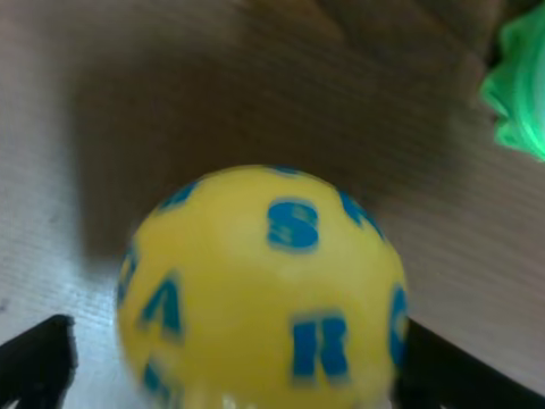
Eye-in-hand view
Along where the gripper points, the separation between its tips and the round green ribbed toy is 0.03 m.
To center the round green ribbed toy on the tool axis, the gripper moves 0.08 m to the right and 0.06 m up.
